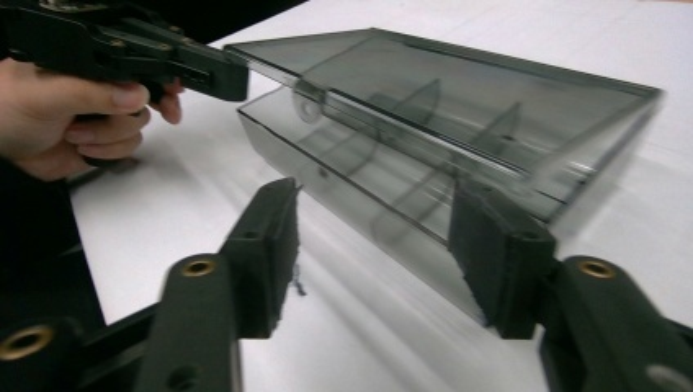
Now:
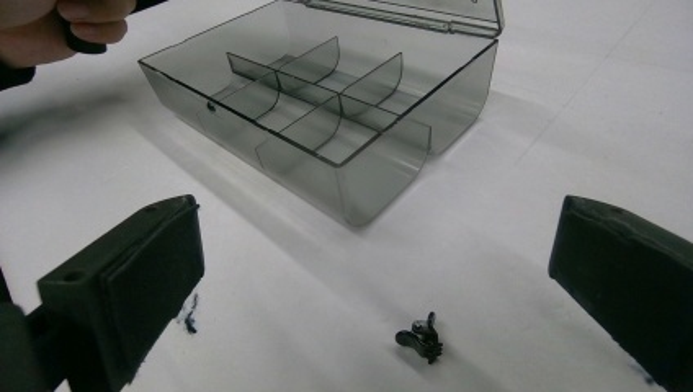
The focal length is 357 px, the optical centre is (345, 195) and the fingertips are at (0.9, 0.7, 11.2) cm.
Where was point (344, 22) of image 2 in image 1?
[450, 65]
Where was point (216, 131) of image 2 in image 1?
[316, 188]
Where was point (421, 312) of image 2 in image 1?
out of view
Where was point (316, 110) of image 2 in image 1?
[434, 174]
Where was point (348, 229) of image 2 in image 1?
[478, 323]
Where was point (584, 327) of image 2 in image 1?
out of view
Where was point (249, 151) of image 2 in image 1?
[359, 219]
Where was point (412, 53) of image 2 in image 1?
[534, 105]
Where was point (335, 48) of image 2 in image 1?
[436, 90]
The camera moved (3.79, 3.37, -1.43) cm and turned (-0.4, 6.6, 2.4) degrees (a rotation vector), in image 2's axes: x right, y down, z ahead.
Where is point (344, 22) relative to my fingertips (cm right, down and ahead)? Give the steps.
Same point in image 1: (450, 65)
Lens distortion: small
With the camera's turn undone = (450, 65) rotated by (0.4, -6.6, -2.4) degrees = (401, 62)
Disparity in x = 401 - 344 = 57 px
Pixels from centre = 401 - 345 = 56 px
Depth = (focal length × move right - pixels from centre × move ahead) / disparity = (357 × 3.79 - 56 × (-1.43)) / 57 = (1353.03 - (-80.08)) / 57 = 1433.11 / 57 = 25.1 cm
Right of the camera = (x - centre x) × depth / focal length = (344 - 345) × 25.1 / 357 = -0.1 cm
Down from the camera = (y - centre y) × depth / focal length = (22 - 195) × 25.1 / 357 = -12.2 cm
From the fingertips = (right, down, depth) - fingertips = (-0.1, -12.2, 25.1) - (0.9, 0.7, 11.2) = (-1.0, -12.9, 13.9) cm
Between the fingers? no
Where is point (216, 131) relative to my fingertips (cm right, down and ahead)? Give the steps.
Same point in image 1: (316, 188)
Lens distortion: small
With the camera's turn undone = (316, 188) rotated by (0.4, -6.6, -2.4) degrees = (274, 187)
Disparity in x = 274 - 216 = 58 px
Pixels from centre = 274 - 345 = -71 px
Depth = (focal length × move right - pixels from centre × move ahead) / disparity = (357 × 3.79 - (-71) × (-1.43)) / 58 = (1353.03 - 101.53) / 58 = 1251.5 / 58 = 21.6 cm
Right of the camera = (x - centre x) × depth / focal length = (216 - 345) × 21.6 / 357 = -7.8 cm
Down from the camera = (y - centre y) × depth / focal length = (131 - 195) × 21.6 / 357 = -3.9 cm
From the fingertips = (right, down, depth) - fingertips = (-7.8, -3.9, 21.6) - (0.9, 0.7, 11.2) = (-8.7, -4.6, 10.4) cm
Between the fingers? no
